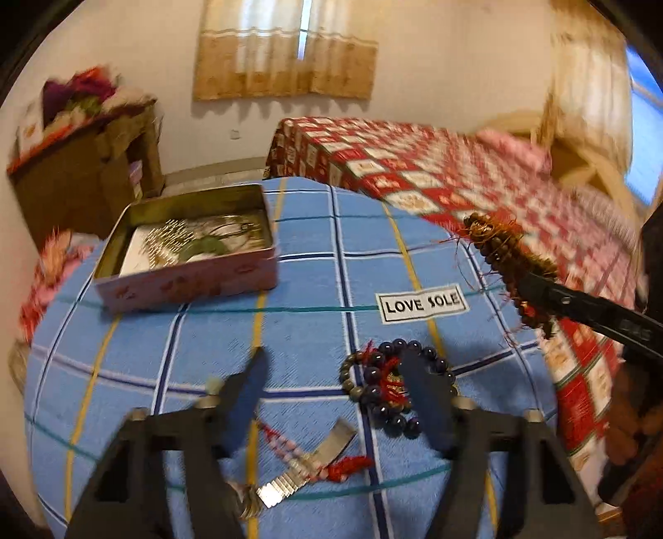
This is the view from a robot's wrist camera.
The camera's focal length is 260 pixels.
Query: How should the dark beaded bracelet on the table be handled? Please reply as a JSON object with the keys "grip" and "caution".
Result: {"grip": "Grasp a few beads gently and lift slowly", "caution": "Avoid pulling hard, as the string may break"}
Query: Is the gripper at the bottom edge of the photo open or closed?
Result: It is open.
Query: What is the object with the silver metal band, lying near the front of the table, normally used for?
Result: It is a wristwatch, which is normally worn on the wrist to tell the time.
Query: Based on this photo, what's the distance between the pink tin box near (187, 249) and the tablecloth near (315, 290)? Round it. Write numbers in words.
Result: sixteen centimetres
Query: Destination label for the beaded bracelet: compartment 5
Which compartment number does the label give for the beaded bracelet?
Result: Compartment 5
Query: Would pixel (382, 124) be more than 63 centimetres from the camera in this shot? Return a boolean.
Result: true
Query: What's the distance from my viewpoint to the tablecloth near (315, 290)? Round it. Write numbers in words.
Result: twenty-five centimetres
